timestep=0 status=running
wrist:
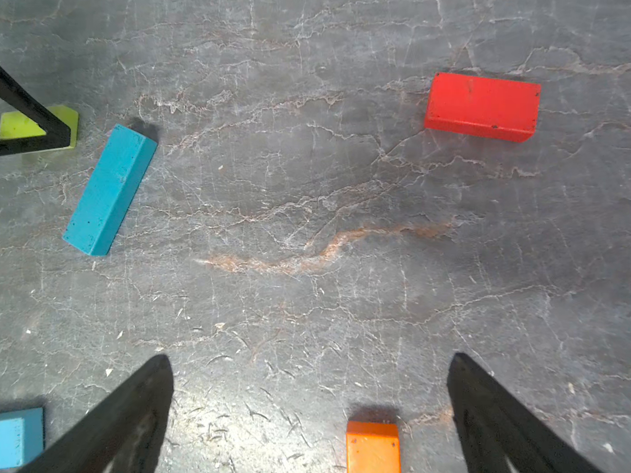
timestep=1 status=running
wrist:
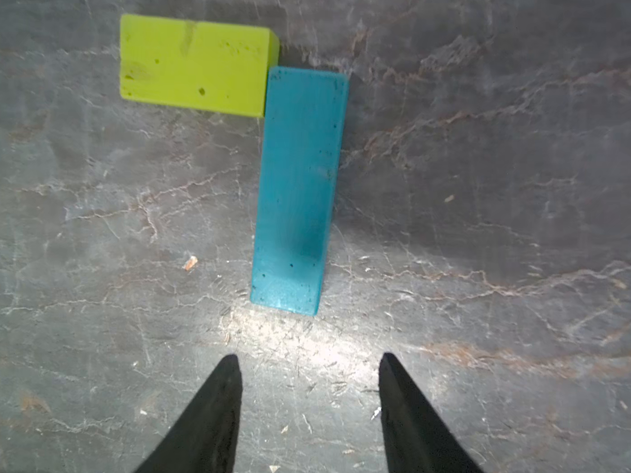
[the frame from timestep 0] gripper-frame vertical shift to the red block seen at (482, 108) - 56 mm up
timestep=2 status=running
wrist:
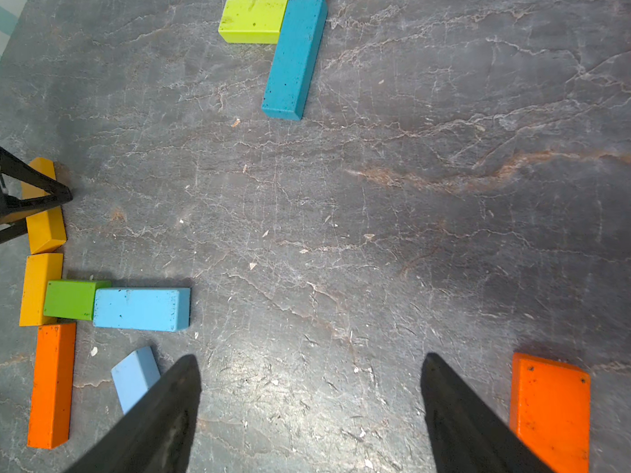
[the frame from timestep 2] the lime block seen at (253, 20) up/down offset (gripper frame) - 105 mm up
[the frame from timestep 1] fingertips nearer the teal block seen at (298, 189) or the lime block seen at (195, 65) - the teal block
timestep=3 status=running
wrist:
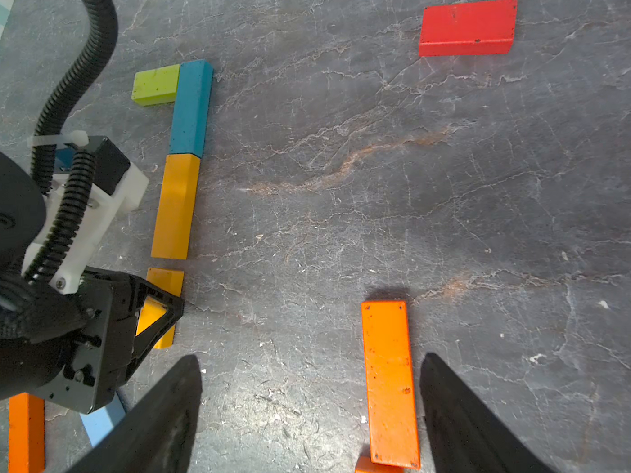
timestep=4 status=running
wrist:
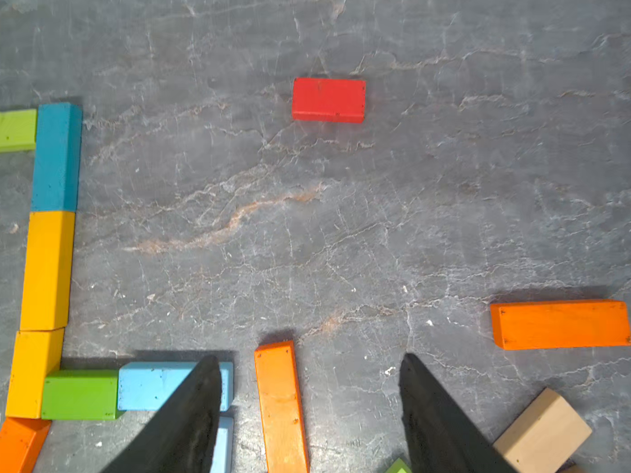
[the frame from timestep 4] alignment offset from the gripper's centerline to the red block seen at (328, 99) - 12 mm right / 50 mm up
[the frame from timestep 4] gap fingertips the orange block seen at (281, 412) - 161 mm
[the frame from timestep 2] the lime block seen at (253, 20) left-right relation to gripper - left
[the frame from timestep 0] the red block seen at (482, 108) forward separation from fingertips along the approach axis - 128 mm
